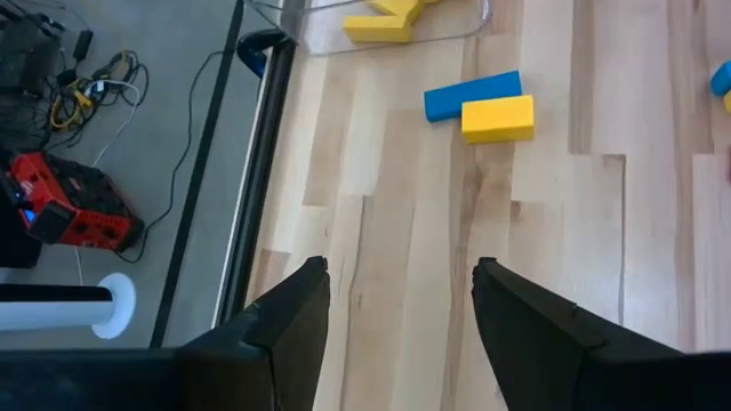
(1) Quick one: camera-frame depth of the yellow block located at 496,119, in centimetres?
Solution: 32.4
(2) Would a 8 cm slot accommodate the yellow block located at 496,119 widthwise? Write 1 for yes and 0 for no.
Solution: 1
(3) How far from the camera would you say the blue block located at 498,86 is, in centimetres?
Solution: 34.5
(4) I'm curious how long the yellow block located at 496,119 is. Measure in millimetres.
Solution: 61
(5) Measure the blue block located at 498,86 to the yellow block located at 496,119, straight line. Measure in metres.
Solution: 0.043
